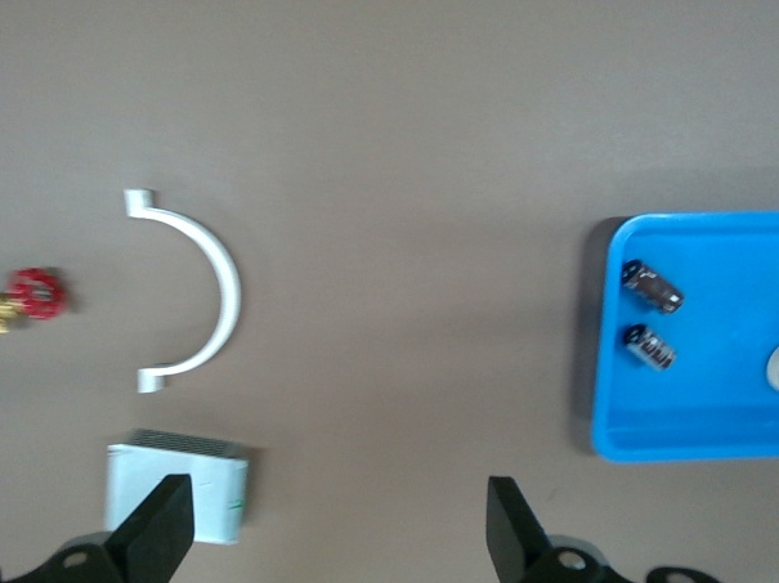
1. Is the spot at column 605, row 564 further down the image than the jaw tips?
yes
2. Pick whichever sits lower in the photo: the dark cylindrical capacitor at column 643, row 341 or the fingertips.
the fingertips
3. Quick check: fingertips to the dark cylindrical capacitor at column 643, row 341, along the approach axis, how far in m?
0.344 m
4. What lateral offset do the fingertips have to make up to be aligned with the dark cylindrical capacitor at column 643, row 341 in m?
right 0.287 m
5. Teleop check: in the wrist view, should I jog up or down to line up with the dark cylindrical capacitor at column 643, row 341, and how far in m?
up 0.004 m
